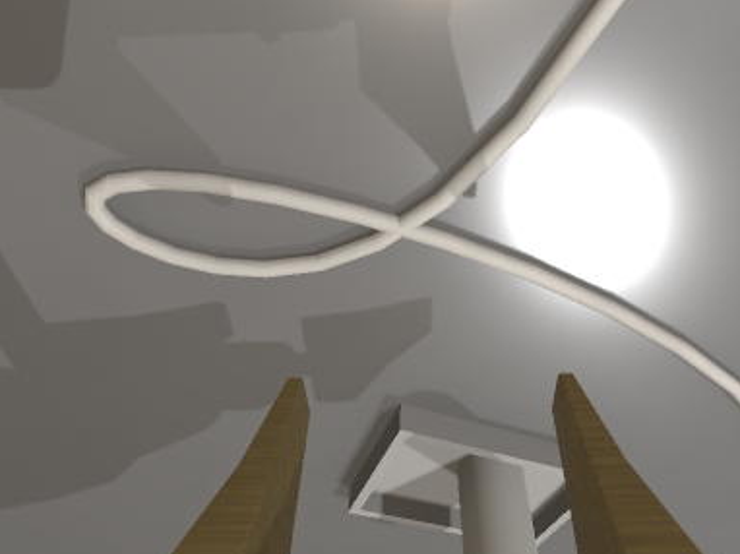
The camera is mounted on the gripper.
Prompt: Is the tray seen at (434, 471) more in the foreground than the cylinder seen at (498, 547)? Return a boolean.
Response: False

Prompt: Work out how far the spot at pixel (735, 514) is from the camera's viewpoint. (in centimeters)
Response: It's roughly 28.0 cm from the lens.

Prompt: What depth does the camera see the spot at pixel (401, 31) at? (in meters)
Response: Roughly 0.152 m.

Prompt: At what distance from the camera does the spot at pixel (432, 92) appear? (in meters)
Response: 0.160 m from the camera.

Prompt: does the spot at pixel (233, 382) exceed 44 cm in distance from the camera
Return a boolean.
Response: False

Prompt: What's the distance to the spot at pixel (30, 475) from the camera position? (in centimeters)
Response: 27.8 cm from the camera.

